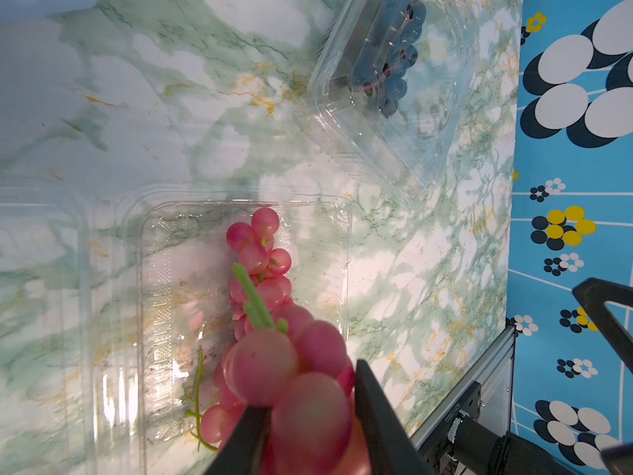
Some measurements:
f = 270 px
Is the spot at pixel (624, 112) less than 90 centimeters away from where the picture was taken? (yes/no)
yes
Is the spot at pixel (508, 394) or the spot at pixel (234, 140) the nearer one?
the spot at pixel (234, 140)
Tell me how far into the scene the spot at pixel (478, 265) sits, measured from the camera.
approx. 48 centimeters
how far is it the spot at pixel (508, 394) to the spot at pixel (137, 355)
approx. 82 centimeters
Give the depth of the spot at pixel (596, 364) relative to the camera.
approx. 56 centimeters
